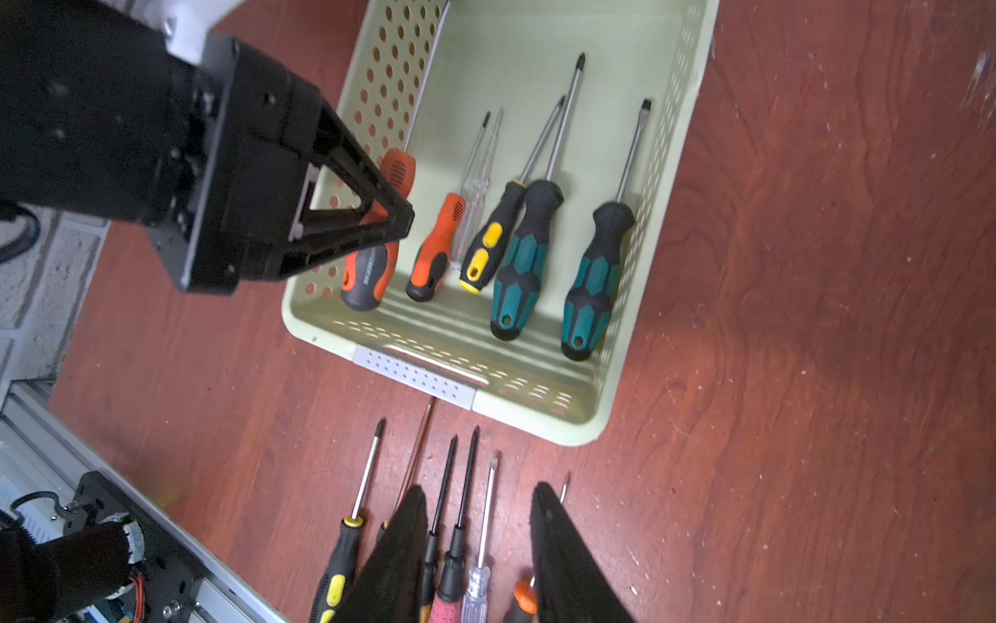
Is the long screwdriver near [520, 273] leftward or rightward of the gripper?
Looks like right.

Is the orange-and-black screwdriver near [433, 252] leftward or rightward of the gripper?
Looks like left.

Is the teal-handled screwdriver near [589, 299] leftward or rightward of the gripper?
Looks like right.

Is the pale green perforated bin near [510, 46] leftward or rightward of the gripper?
Looks like right.

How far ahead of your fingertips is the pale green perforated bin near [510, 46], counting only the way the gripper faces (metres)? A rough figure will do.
Something like 0.29 m.

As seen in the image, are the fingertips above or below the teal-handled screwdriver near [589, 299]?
The fingertips appear below the teal-handled screwdriver near [589, 299] in the image.

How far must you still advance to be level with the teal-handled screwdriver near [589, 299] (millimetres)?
Roughly 139 mm ahead of the tips.

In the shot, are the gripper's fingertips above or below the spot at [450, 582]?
The gripper's fingertips appear above the spot at [450, 582] in the shot.

